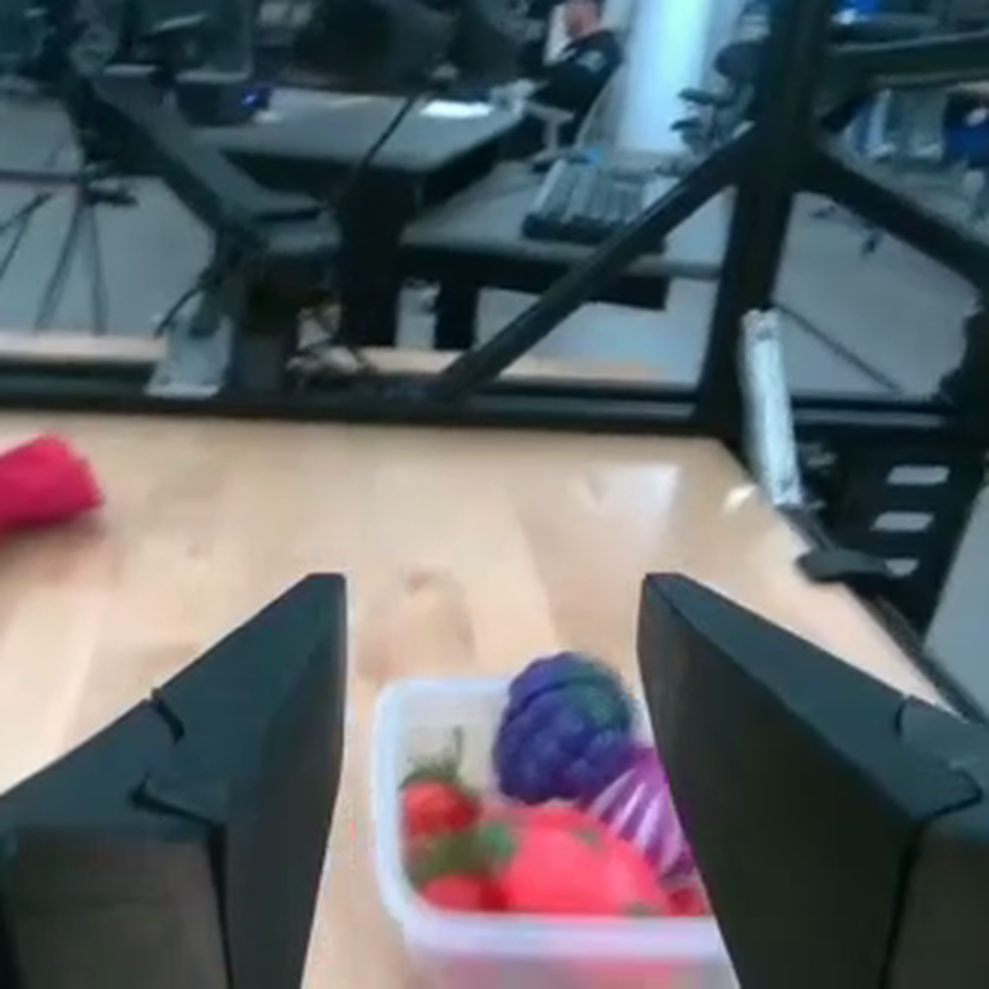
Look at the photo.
**To aim at the magenta striped ball, where should the TCP go, across and up or down? Answer in centimeters.**
6.9 cm right and 18.3 cm down

**How far are the gripper fingertips from the red strawberry at column 568, row 869? Answer in centimeters.**
23.9 cm

**gripper pushed 7.8 cm where it points... still short of the magenta striped ball? True or false?**
True

